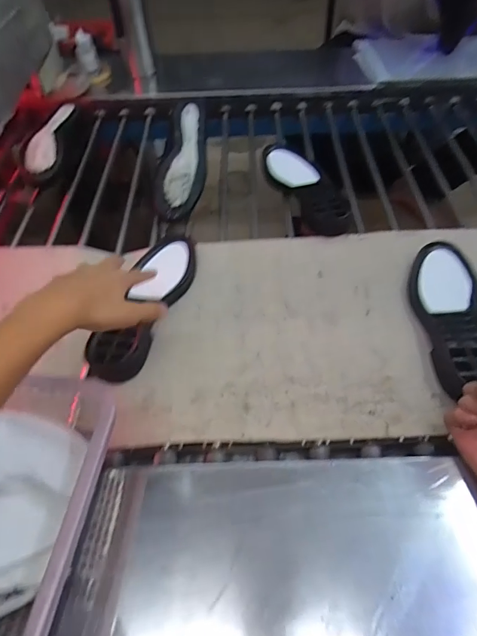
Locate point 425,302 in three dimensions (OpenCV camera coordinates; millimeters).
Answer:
(257, -22, 563)

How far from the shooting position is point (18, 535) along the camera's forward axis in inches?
14.59

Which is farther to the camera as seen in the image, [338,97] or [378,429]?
[338,97]

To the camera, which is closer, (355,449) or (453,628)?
(453,628)

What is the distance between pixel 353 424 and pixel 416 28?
115.0 cm

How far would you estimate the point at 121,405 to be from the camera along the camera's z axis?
49.6 cm

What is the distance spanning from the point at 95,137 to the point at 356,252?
613mm

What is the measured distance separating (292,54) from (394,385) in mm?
922

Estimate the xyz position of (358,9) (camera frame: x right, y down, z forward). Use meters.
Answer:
(0.354, -0.911, 1.216)

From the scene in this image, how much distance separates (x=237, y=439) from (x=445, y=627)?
0.822 feet

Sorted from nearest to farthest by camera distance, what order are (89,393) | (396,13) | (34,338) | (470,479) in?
(34,338)
(470,479)
(89,393)
(396,13)

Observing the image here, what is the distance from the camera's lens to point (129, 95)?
3.334ft

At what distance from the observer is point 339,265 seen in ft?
2.049

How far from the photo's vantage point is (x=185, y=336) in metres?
0.560

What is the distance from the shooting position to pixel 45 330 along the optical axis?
0.330 m

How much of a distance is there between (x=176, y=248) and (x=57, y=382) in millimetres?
266

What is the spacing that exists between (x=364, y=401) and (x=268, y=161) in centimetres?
49.7

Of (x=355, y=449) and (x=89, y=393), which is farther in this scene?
(x=89, y=393)

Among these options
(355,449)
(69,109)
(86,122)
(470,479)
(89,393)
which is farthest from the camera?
(86,122)

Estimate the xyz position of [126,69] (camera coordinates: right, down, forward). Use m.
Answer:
(-0.266, -0.591, 0.975)

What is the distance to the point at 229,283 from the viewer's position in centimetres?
61.0

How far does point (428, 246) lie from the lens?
62.1 cm

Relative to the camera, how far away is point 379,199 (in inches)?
28.88
